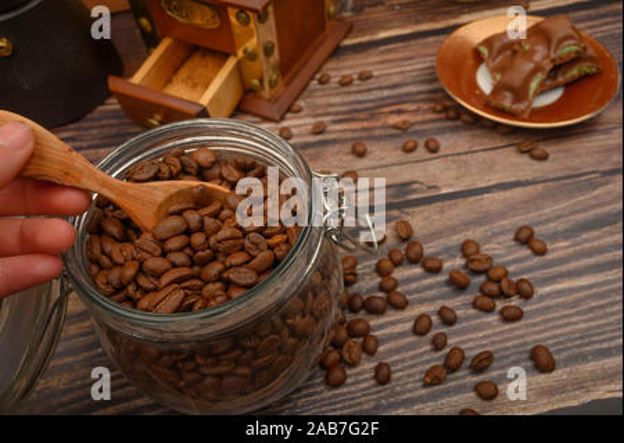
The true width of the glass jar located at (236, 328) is 11.2 centimeters.
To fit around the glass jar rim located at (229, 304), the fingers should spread 9.3 centimeters.
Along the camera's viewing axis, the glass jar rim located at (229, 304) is 27.4 centimeters out.
